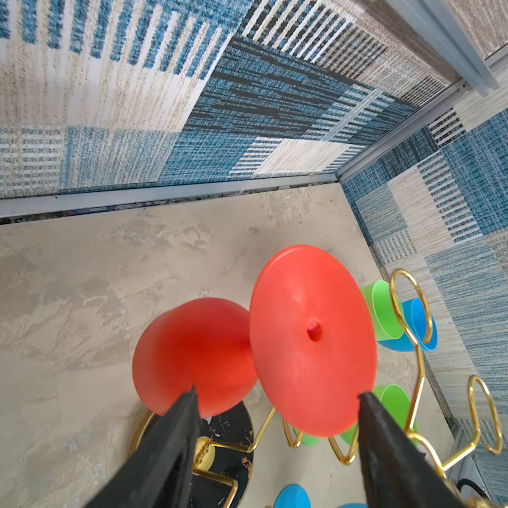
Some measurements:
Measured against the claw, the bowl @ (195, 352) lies left.
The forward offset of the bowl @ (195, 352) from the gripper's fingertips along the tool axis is 65 mm.
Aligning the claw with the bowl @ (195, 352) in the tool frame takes 48 mm to the left and 42 mm down.
